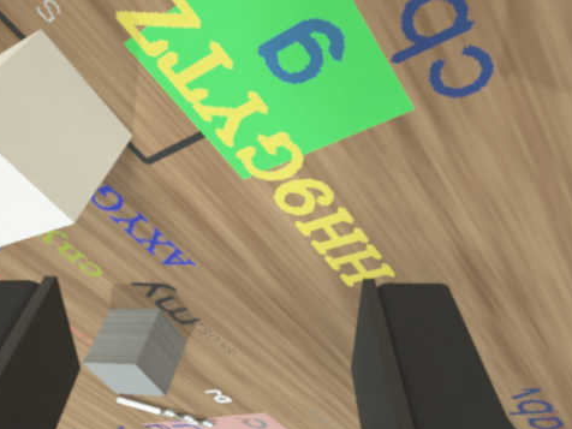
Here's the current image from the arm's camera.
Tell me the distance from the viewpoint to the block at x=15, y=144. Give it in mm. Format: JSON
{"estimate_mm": 105}

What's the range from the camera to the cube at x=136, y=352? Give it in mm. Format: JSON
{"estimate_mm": 182}

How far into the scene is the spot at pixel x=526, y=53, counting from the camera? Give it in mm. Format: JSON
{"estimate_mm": 97}

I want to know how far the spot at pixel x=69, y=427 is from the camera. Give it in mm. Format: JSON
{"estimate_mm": 324}

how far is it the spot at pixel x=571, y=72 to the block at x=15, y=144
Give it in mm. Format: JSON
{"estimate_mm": 109}

